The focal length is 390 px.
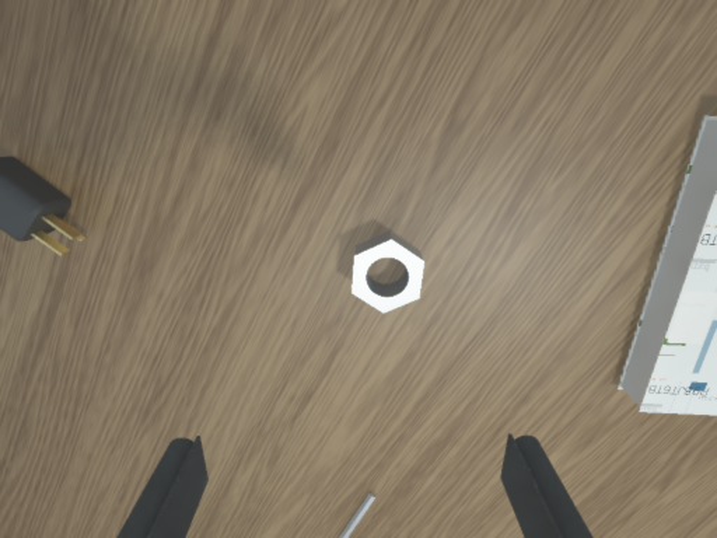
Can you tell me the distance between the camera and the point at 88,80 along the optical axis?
20.6 centimetres

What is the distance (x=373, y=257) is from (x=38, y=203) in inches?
7.03

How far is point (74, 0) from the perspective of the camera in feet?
0.635

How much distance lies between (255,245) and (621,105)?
21.4cm

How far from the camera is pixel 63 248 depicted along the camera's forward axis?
220 mm

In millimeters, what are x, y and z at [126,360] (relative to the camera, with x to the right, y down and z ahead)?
(-159, 63, 267)

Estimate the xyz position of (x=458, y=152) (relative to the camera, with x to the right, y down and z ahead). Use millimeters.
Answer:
(55, -64, 213)

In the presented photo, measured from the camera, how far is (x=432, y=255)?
235mm

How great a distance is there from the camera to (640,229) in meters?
0.225

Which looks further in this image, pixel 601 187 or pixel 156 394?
pixel 156 394

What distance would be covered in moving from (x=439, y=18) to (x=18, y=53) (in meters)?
0.217

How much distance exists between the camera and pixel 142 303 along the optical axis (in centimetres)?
25.1

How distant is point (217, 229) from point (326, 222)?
2.59 inches

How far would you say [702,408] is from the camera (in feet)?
0.788

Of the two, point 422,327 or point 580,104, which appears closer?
point 580,104

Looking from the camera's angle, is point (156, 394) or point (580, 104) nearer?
point (580, 104)

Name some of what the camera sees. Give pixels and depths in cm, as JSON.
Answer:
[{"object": "charger", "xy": [32, 206], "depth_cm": 20.3}, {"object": "nut", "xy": [390, 290], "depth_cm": 23.1}]

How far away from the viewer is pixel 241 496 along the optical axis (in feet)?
1.013
